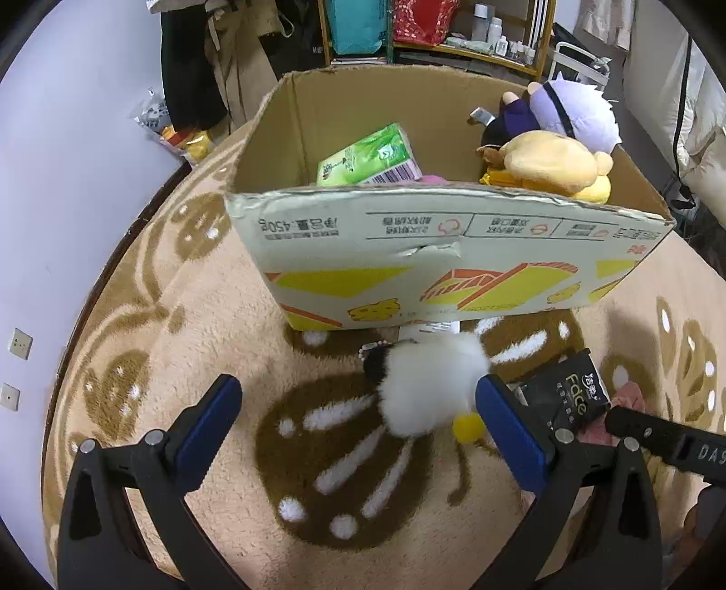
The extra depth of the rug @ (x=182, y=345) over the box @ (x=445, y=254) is 8 cm.
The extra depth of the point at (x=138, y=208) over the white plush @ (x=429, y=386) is 68 cm.
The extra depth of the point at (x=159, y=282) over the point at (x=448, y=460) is 8 cm.
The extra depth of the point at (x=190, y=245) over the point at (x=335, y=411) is 8 cm.
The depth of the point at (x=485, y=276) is 12 cm.
